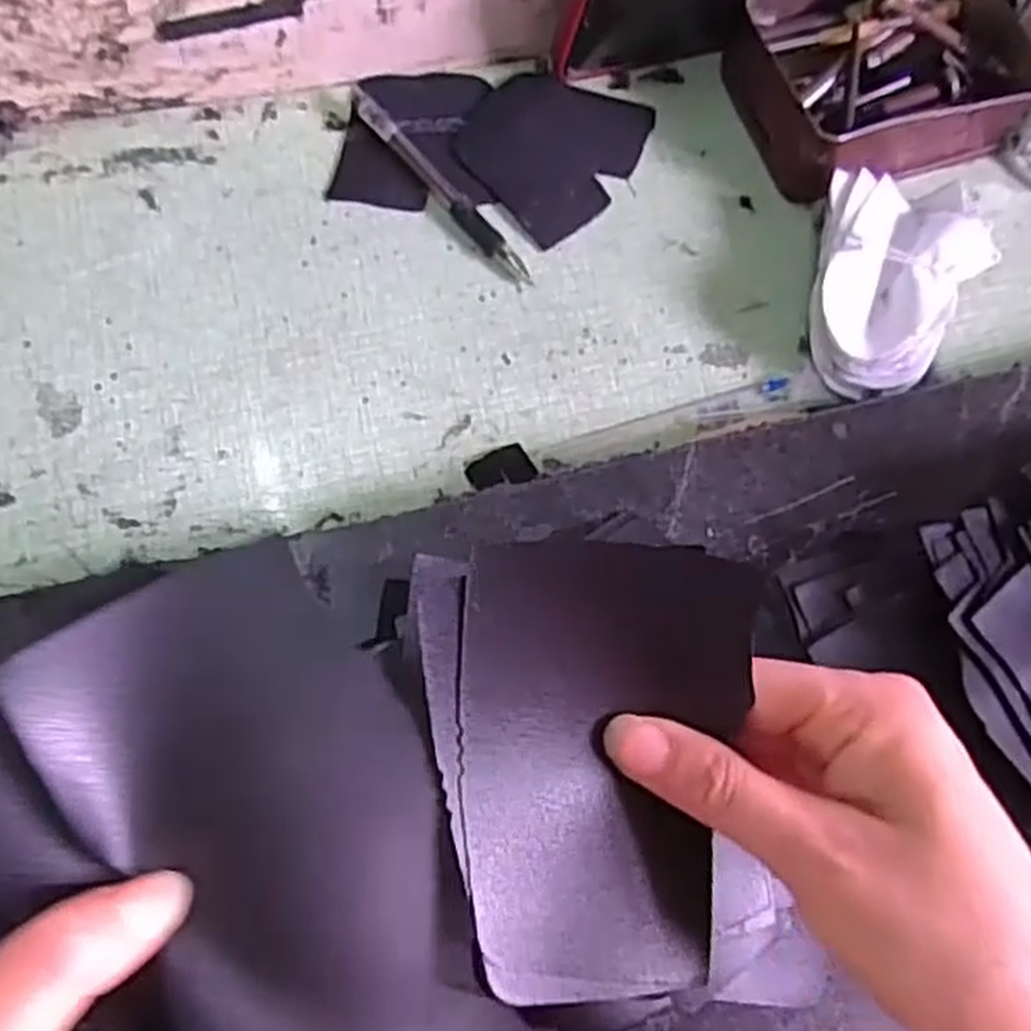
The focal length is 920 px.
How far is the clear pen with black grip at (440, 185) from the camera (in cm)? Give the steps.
Opposite edges: (351, 89), (528, 284)
True size ≈ 12.4 cm
Size in the image = √((528 - 351)² + (284 - 89)²) = 263 px
Distance = focal length × true size / size in the image = 920 × 12.4 / 263 = 43.4 cm
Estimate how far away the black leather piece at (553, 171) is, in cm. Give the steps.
Opposite edges: (521, 228), (652, 108)
True size ≈ 8.7 cm
Size in the image = √((652 - 521)² + (228 - 108)²) = 178 px
Distance = focal length × true size / size in the image = 920 × 8.7 / 178 = 45.0 cm
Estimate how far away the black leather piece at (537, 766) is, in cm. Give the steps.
Opposite edges: (577, 539), (577, 1005)
True size ≈ 11.4 cm
Size in the image = 1005 - 539 = 466 px
Distance = focal length × true size / size in the image = 920 × 11.4 / 466 = 22.5 cm
